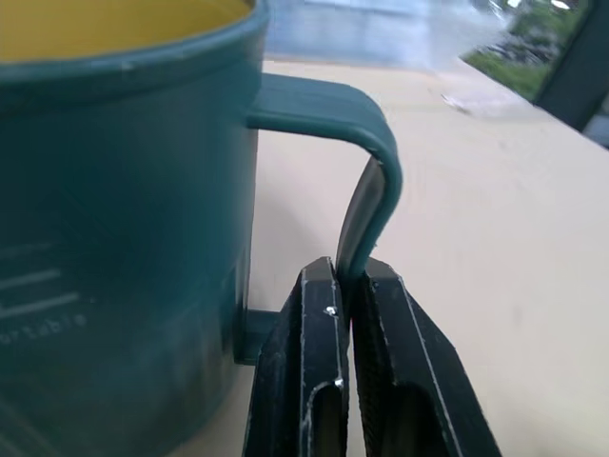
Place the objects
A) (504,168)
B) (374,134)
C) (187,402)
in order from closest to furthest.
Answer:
(374,134), (187,402), (504,168)

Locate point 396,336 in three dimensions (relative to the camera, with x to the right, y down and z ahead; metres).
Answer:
(0.017, 0.019, 0.065)

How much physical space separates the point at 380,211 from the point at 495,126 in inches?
11.11

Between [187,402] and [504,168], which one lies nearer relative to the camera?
[187,402]

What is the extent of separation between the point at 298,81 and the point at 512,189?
0.202 metres

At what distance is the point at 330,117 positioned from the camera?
63 mm

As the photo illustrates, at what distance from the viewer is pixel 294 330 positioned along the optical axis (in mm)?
66

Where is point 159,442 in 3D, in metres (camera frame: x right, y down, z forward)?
(-0.035, 0.053, 0.092)

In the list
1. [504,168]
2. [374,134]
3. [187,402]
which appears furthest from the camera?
[504,168]

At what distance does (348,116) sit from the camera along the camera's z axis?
6.4 centimetres

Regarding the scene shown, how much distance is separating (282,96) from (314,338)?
42 millimetres

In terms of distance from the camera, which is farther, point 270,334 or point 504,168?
point 504,168

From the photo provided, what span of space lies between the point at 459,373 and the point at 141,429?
0.071 meters

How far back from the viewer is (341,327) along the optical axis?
66 millimetres

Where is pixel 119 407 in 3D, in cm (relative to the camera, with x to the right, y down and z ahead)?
(-3.8, 3.8, 7.8)

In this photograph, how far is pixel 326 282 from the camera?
0.075 meters

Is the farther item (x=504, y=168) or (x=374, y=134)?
(x=504, y=168)

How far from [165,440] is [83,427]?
0.073ft

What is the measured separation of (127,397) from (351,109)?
2.88 inches

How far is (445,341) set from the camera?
0.065 meters

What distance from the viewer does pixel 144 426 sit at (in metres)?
0.086

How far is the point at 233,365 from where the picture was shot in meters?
0.100

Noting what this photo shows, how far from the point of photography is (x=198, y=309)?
74 mm
